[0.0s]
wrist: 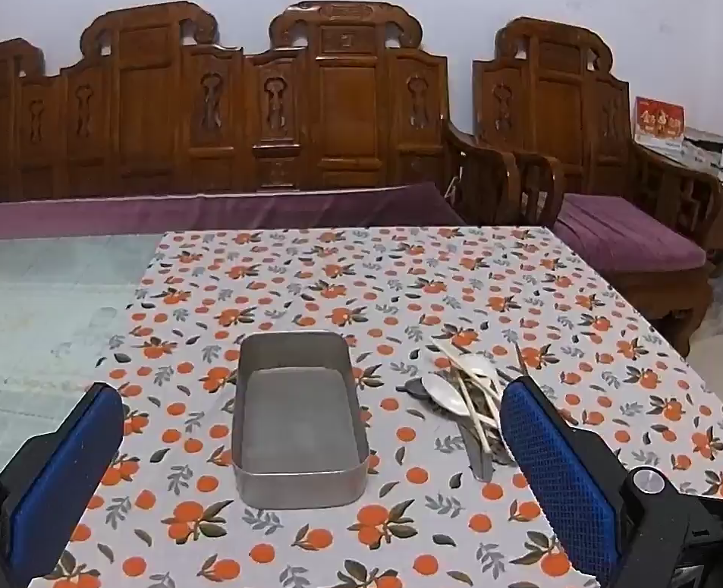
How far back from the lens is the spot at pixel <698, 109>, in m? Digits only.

1.60

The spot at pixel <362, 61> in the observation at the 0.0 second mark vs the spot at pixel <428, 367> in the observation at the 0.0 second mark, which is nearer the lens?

spot at pixel <428, 367> in the observation at the 0.0 second mark

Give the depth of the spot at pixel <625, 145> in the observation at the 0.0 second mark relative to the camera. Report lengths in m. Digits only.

1.61

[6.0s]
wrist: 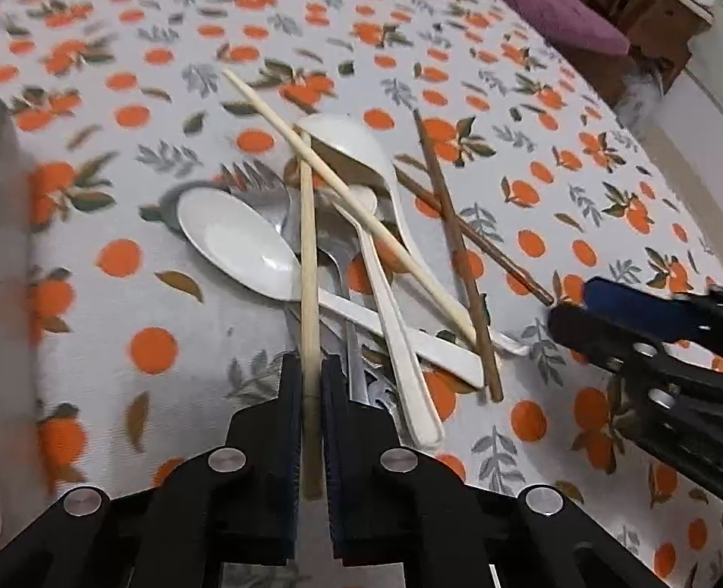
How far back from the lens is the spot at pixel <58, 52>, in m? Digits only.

0.25

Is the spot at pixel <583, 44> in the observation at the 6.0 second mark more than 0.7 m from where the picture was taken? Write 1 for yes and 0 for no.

1

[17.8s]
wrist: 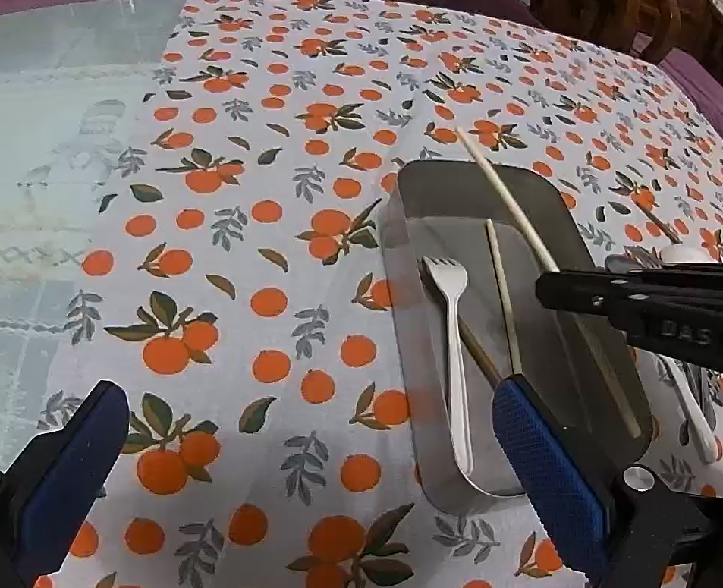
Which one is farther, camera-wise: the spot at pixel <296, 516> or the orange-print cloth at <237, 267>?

orange-print cloth at <237, 267>

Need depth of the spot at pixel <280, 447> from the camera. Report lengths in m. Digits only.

0.23

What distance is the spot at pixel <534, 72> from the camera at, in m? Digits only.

0.53

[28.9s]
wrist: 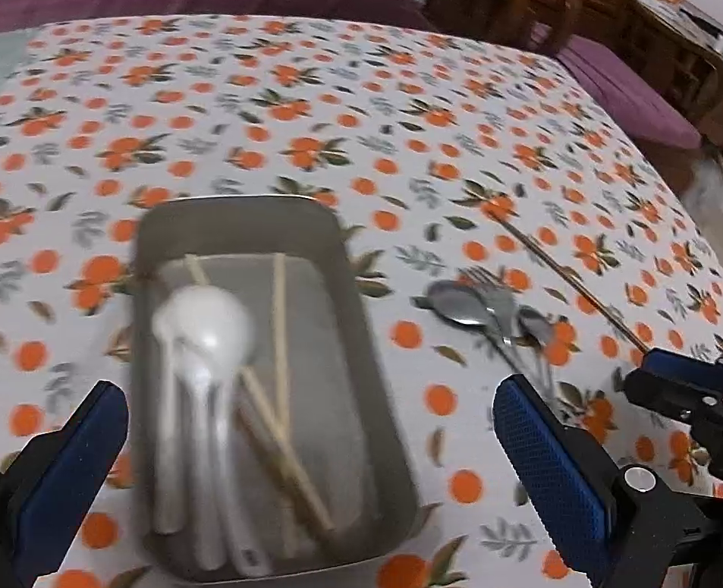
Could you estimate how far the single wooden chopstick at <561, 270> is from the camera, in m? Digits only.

0.38

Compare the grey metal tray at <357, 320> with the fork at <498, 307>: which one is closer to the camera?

grey metal tray

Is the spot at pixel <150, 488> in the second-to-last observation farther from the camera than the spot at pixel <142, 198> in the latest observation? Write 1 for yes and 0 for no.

0

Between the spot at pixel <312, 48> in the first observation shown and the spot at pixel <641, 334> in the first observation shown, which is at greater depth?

spot at pixel <312, 48> in the first observation shown

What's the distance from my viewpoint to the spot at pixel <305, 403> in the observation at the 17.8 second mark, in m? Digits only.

0.25

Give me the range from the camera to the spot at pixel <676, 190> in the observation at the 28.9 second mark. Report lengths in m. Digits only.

1.17

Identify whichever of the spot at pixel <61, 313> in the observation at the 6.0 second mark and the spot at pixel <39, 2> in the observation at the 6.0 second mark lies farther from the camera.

spot at pixel <39, 2> in the observation at the 6.0 second mark

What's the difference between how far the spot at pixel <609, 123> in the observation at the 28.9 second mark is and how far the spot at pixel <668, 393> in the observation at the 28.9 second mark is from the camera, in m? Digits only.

0.42

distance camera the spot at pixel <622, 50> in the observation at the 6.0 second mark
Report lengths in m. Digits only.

0.93

